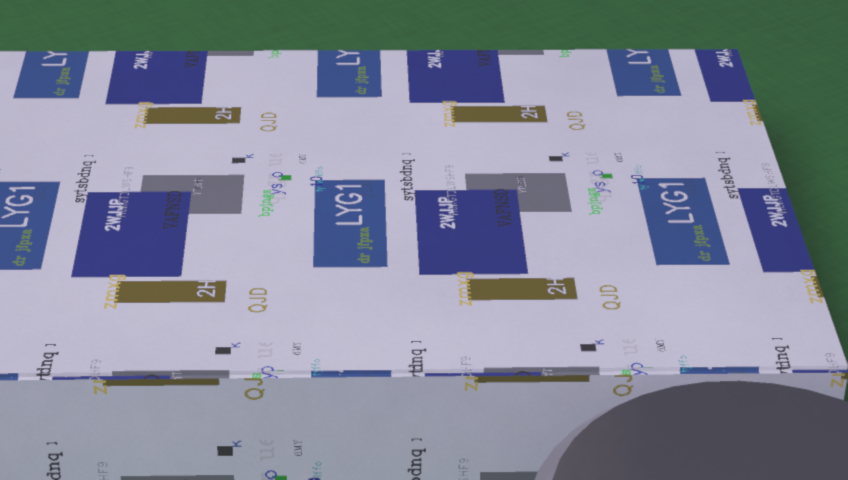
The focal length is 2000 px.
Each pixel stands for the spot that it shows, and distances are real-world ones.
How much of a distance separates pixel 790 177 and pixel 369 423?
0.169 meters

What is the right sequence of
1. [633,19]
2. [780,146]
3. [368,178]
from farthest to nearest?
[633,19], [780,146], [368,178]

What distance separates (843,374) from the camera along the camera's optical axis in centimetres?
40.1

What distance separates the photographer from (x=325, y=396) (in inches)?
15.74

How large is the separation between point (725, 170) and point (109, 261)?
0.469ft

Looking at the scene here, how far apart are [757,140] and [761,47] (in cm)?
11.6

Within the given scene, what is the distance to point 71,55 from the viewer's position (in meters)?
0.505

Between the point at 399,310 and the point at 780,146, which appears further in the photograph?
the point at 780,146

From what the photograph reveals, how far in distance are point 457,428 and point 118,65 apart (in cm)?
15.1

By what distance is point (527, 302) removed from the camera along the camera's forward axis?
418mm

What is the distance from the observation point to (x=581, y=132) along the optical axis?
0.477 metres

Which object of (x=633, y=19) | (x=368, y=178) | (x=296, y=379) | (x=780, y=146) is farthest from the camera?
(x=633, y=19)

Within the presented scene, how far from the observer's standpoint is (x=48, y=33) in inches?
23.02

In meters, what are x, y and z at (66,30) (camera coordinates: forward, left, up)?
(0.586, 0.105, 0.061)

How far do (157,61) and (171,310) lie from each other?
10.8 centimetres

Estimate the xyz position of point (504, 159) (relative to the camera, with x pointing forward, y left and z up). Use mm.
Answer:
(466, -19, 19)

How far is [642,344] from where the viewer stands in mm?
406

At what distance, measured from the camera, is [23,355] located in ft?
1.312

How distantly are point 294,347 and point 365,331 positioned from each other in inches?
0.60

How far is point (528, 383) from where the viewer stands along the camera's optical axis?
400 mm

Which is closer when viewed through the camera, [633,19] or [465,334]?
[465,334]

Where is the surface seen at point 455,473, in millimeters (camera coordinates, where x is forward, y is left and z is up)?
(412, -6, -48)
